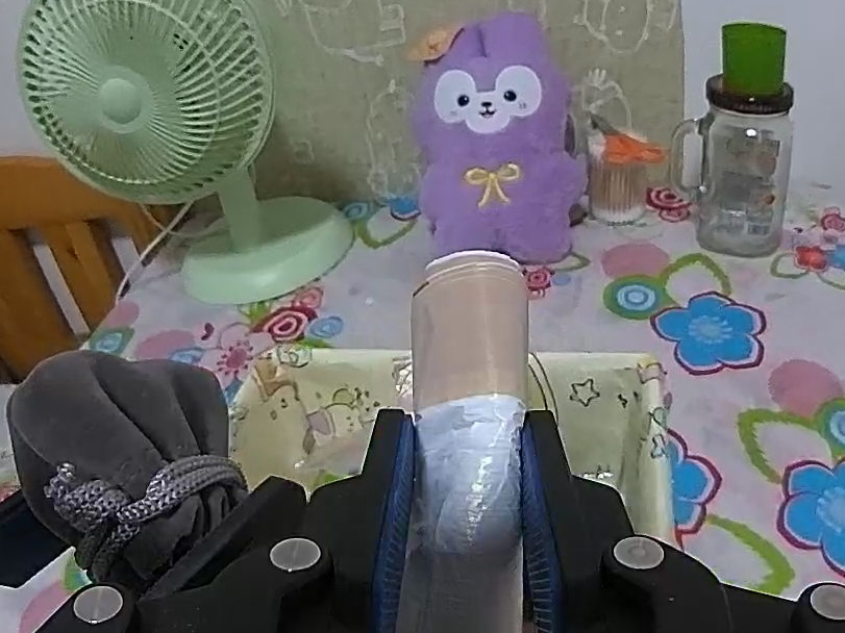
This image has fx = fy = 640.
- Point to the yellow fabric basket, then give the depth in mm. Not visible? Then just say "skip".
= [661, 453], 232 mm
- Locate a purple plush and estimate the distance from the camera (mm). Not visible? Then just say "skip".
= [494, 141], 509 mm
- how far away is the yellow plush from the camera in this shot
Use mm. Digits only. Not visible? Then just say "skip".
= skip
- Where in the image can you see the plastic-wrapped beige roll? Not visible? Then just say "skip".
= [468, 380]
